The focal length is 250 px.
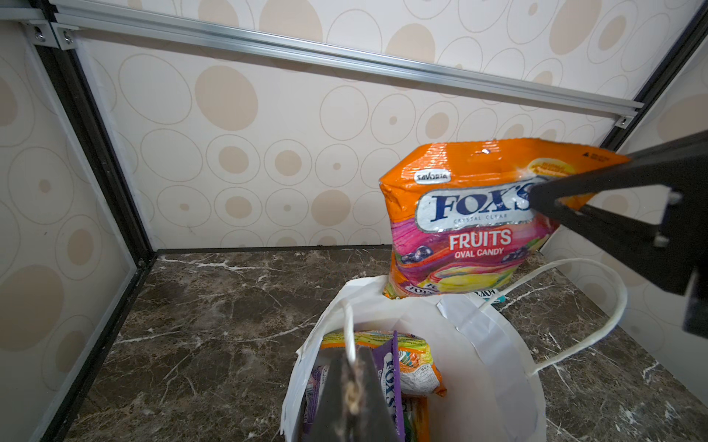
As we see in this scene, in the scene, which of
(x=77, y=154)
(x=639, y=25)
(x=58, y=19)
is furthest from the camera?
(x=639, y=25)

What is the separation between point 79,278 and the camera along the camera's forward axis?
1.376 ft

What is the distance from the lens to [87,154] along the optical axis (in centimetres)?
42.3

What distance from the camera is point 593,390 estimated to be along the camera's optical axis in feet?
1.590

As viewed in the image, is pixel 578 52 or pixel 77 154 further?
pixel 578 52

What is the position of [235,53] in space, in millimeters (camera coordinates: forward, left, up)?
(417, 195, 265)

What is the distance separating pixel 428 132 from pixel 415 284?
0.472 m

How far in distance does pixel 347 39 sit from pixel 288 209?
361 millimetres

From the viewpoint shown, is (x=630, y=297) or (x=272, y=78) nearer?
(x=272, y=78)

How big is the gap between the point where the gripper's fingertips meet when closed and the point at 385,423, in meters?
0.034

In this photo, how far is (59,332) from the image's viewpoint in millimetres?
382

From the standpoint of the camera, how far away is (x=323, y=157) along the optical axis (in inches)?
22.15

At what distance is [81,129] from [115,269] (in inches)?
10.37

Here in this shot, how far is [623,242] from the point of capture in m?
0.132

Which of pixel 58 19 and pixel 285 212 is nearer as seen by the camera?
pixel 58 19

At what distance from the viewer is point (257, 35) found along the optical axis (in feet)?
1.269

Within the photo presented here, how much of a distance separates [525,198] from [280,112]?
45.3 cm

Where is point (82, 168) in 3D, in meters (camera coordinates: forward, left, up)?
(0.426, 0.465, 0.085)

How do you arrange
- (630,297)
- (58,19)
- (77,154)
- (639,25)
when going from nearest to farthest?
(58,19) < (77,154) < (639,25) < (630,297)

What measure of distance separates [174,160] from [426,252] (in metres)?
0.532

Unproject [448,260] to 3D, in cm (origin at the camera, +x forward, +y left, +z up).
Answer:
(18.5, -7.4, -2.8)

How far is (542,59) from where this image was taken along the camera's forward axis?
533mm

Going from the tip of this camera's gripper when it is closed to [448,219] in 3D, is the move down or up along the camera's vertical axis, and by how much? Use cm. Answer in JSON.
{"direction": "up", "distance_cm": 5.2}

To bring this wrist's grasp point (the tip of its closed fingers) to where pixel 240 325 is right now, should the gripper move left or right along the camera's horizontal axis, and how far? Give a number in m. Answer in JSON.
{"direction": "left", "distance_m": 0.208}

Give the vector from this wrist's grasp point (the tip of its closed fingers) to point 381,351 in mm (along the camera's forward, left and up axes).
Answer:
(148, -31, -69)

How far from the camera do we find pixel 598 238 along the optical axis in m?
0.139

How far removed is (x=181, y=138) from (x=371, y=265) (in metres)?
0.490
